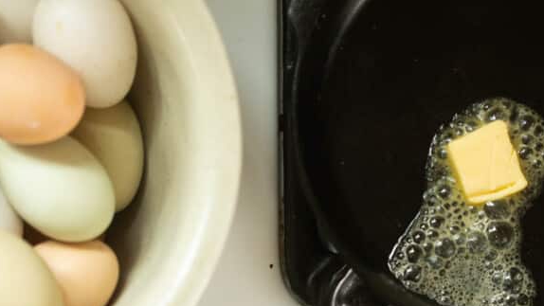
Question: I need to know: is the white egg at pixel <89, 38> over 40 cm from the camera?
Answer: yes

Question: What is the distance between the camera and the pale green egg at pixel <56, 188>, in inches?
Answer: About 24.8 in from the camera.

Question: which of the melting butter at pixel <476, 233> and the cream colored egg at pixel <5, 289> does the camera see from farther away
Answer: The melting butter, it's more distant.

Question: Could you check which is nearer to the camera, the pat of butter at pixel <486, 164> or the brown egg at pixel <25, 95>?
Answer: The brown egg, I think.

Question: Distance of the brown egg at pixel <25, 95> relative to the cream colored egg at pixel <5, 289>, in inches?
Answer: About 3.1 in apart.

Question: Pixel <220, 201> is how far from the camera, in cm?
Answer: 61.4 cm from the camera.

